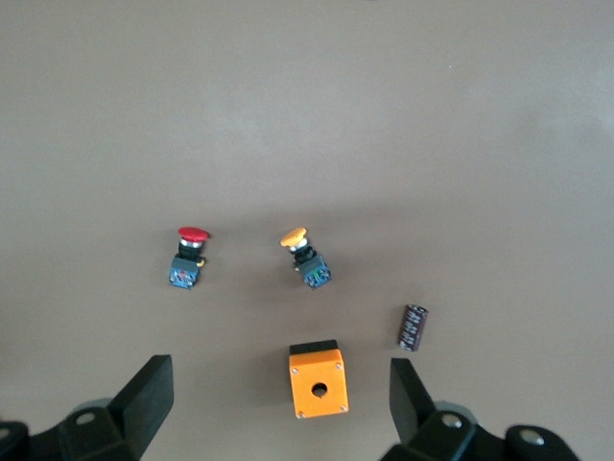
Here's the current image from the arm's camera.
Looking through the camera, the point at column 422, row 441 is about 3.8 in away.
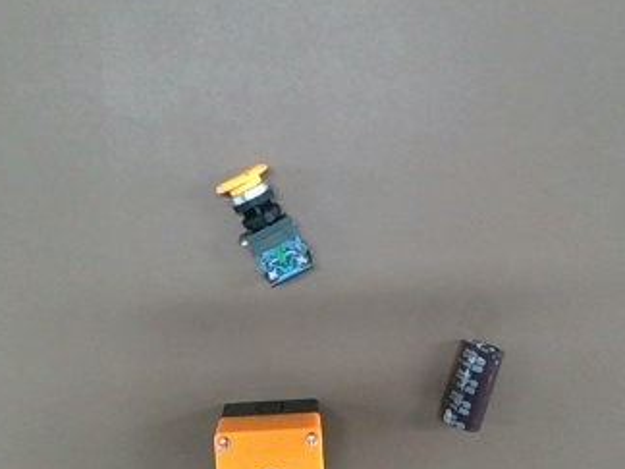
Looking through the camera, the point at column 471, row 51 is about 20.9 in away.
